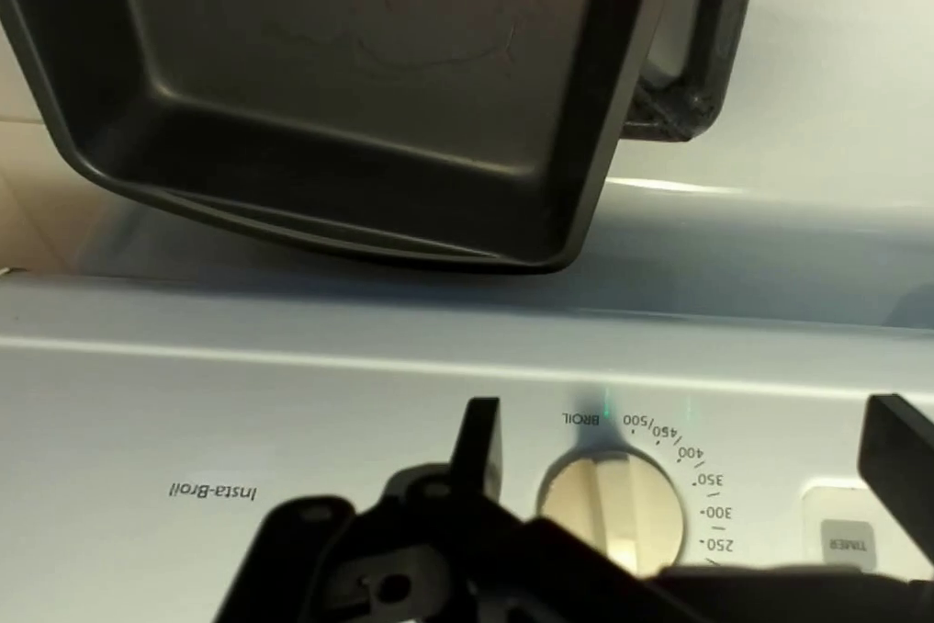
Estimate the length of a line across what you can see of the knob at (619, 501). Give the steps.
True size ≈ 5.2 cm
Endpoints: (555, 462), (683, 541)
Apparent size = √((683 − 555)² + (541 − 462)²) = 150 px
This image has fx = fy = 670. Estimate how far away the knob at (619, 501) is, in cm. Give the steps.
Distance = focal length × true size / apparent size = 670 × 5.2 / 150 = 23.2 cm
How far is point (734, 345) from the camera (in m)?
0.26
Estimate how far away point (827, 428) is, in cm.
25.1
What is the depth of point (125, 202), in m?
0.35
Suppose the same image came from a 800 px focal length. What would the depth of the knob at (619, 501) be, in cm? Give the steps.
Distance = focal length × true size / apparent size = 800 × 5.2 / 150 = 27.7 cm
